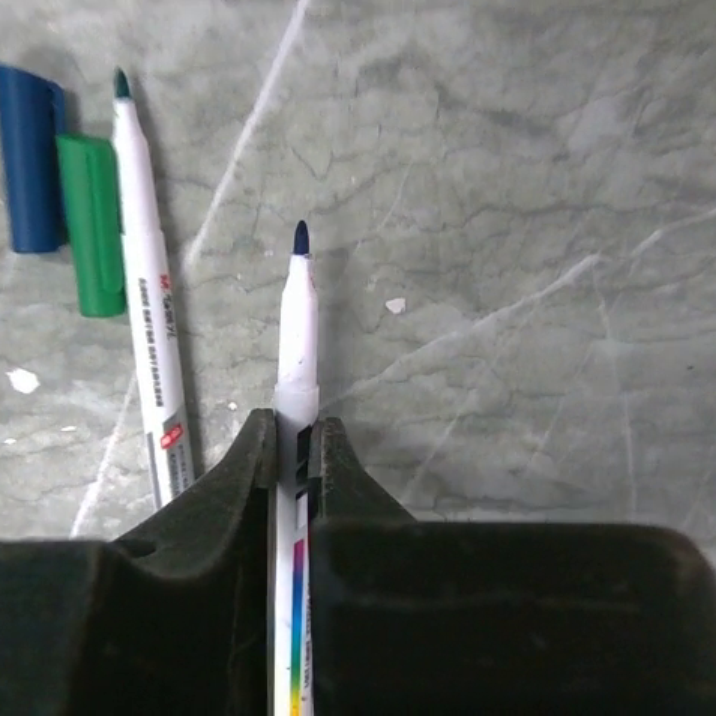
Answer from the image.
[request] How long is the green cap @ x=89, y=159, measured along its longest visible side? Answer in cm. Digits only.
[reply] 4.0
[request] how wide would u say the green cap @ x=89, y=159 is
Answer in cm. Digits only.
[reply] 1.2
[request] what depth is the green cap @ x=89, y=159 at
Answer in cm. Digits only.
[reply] 14.3
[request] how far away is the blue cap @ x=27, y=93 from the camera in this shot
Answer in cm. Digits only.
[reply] 14.3
